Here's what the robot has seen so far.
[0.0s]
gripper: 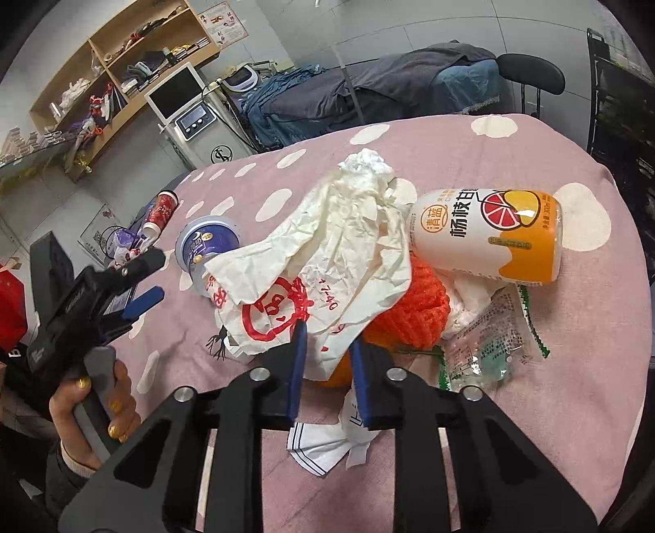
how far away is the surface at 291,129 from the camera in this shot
I'd estimate 142.4 cm.
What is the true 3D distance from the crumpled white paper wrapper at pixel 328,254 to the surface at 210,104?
About 155.9 cm, straight-line.
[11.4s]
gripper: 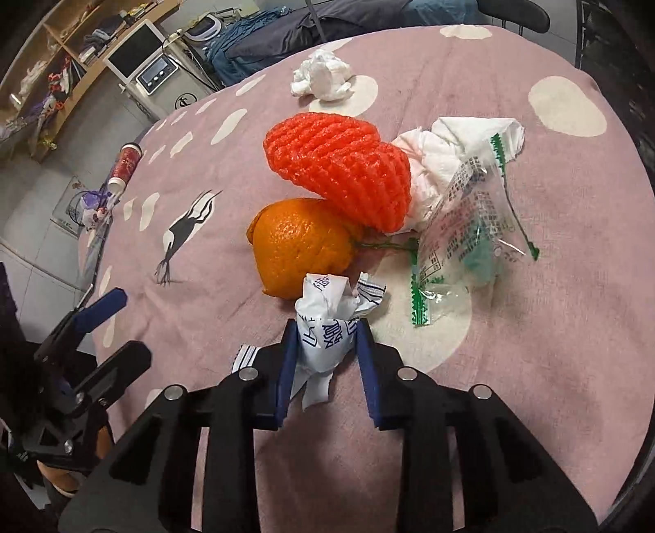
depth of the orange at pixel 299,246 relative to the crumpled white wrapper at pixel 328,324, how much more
Around 2.1 cm deeper.
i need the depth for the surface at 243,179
Estimated at 20.2 cm.
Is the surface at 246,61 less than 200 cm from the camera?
Yes.
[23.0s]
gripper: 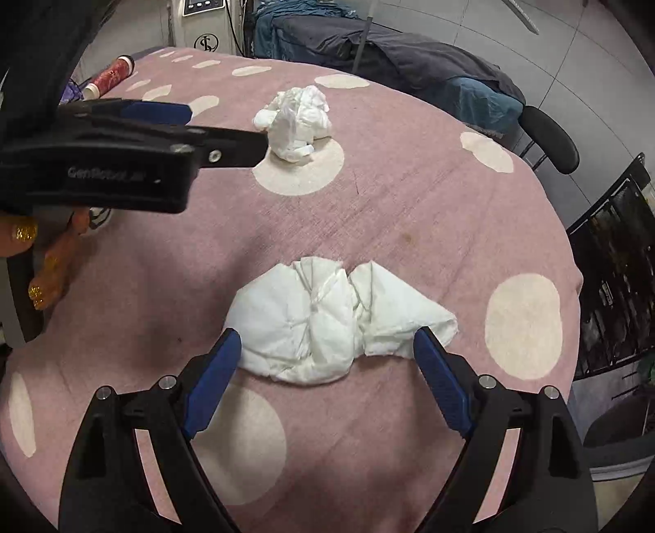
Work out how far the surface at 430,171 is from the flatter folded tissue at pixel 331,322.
roughly 13.5 cm
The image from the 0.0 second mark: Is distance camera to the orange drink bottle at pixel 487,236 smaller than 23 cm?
Yes.
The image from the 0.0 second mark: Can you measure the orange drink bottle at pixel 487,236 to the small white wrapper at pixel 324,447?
Somewhere around 16.2 cm.
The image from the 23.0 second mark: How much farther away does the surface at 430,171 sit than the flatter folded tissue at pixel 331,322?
Roughly 5.0 cm.
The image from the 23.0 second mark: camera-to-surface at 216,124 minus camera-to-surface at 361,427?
10.2 cm behind.
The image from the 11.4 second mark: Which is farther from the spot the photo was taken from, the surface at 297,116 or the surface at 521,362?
That would be the surface at 297,116.
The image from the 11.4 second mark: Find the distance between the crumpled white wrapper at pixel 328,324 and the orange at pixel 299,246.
Around 4.3 cm.
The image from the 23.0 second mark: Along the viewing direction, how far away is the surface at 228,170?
Approximately 17.0 cm.
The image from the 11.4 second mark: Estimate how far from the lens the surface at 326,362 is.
Approximately 10.5 cm.
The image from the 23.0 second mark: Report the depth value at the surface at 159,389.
Its depth is about 6.4 cm.
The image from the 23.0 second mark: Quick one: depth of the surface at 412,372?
11.5 cm.
